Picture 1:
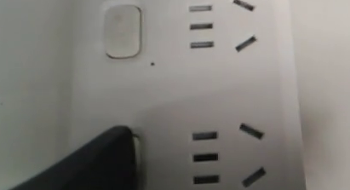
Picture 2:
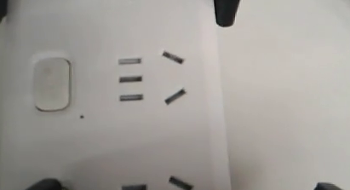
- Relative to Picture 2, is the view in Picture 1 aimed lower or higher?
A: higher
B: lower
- B
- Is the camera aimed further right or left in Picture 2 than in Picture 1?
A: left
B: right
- B
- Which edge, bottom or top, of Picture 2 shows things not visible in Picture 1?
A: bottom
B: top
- B
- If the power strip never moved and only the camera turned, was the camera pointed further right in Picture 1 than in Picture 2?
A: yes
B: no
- B
